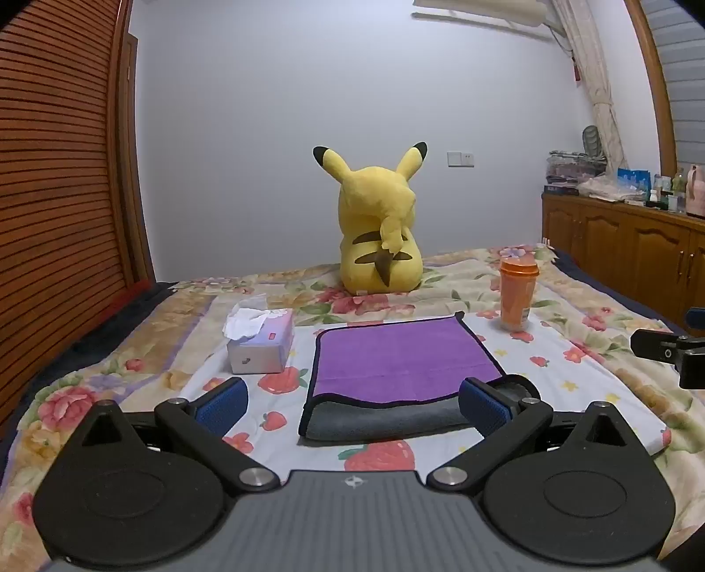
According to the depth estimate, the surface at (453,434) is 0.36m from the camera.
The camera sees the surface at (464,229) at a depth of 1.91m.
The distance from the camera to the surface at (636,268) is 1.10m.
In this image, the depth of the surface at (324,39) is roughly 1.44m.
